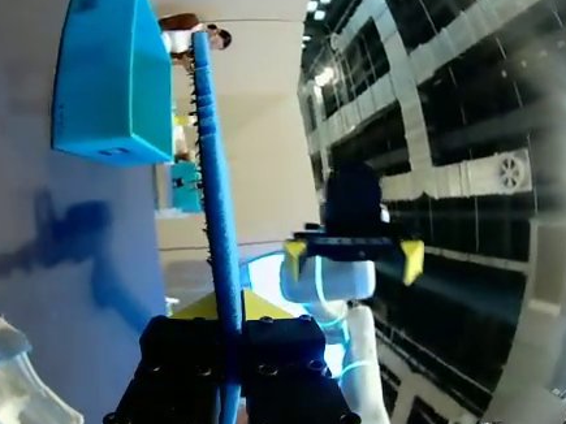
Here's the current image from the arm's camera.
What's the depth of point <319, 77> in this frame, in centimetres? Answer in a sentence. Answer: Relative to the camera, point <319, 77> sits at a depth of 635.0 cm.
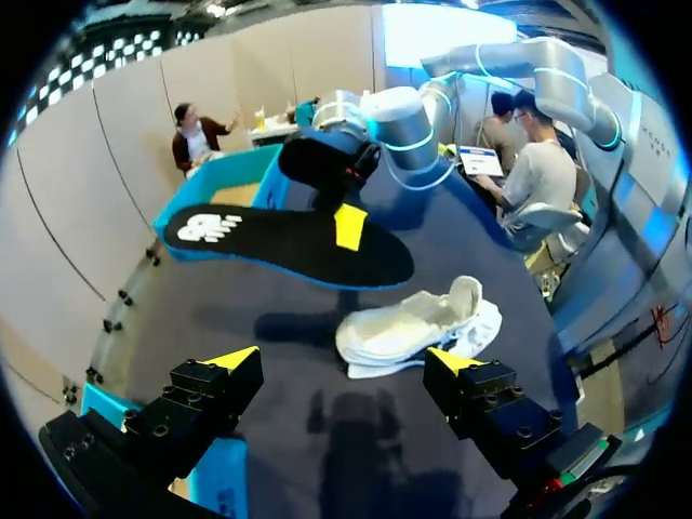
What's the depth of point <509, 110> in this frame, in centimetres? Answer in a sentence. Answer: Relative to the camera, point <509, 110> sits at a depth of 109.7 cm.
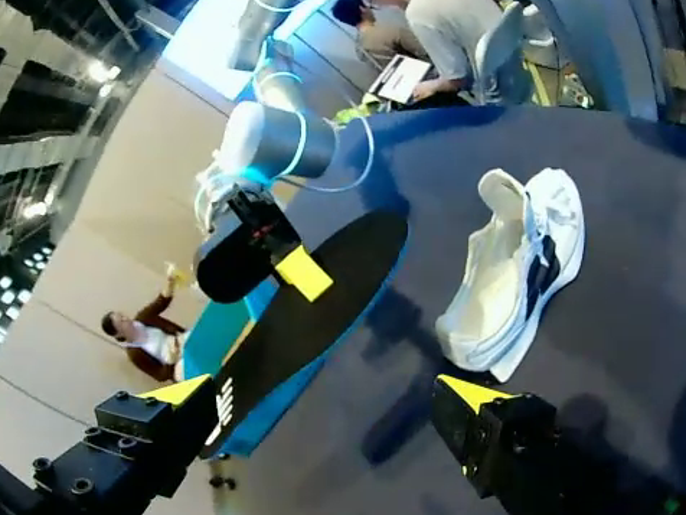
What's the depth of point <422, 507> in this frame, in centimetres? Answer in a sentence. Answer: Relative to the camera, point <422, 507> sits at a depth of 27.6 cm.
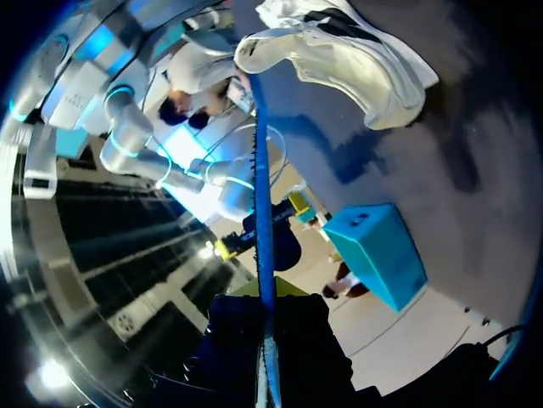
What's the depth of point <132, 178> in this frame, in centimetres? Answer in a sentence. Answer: Relative to the camera, point <132, 178> sits at a depth of 464.9 cm.
